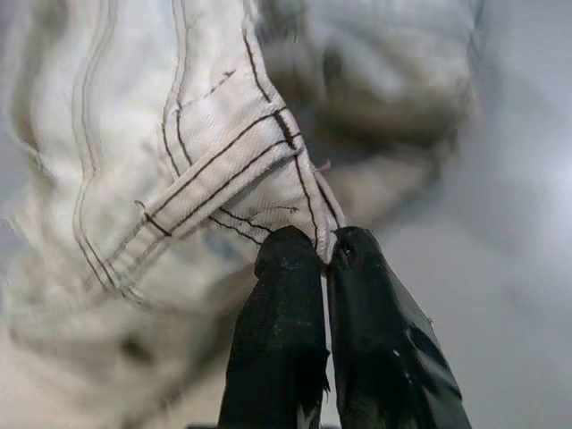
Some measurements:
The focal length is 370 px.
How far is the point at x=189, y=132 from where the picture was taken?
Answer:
I'd say 10.3cm.
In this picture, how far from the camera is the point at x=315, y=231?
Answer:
Approximately 9.0cm.
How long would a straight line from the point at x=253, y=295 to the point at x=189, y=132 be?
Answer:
About 5.4cm.
